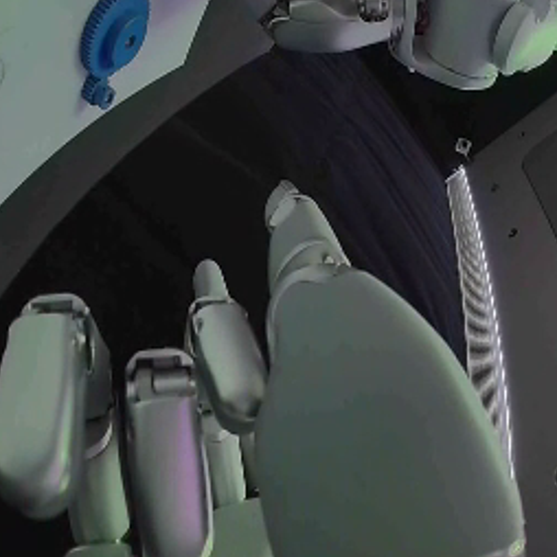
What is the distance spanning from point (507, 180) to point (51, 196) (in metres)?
2.982

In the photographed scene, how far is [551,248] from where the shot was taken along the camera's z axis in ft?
4.714

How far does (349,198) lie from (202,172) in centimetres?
70.3

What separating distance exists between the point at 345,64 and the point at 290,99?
1.246 metres

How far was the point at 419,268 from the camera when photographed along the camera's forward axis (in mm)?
1503

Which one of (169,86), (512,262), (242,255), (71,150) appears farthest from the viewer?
(512,262)

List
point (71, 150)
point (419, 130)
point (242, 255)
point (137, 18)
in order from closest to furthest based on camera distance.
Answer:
point (137, 18)
point (71, 150)
point (242, 255)
point (419, 130)

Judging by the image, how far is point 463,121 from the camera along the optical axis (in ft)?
8.596

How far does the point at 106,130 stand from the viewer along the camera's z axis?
28.3 cm

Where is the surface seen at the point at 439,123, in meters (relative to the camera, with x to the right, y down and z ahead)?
(1.659, -1.343, 2.700)

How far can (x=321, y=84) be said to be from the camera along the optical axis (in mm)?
1612

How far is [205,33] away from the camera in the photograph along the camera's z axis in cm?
34.2

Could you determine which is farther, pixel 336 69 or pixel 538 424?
pixel 336 69

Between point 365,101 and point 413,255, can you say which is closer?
point 413,255

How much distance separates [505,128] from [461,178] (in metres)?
0.713

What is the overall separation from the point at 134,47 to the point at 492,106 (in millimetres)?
3502

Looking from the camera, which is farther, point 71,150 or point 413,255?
point 413,255

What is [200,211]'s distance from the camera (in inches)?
28.78

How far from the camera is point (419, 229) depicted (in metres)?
1.736

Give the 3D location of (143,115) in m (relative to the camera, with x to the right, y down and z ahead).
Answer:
(-0.174, -0.172, 0.344)

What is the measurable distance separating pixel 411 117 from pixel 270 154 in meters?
2.451

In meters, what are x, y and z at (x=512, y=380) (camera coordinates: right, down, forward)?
(1.298, 0.421, 1.282)

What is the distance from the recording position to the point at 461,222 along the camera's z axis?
2.341 m
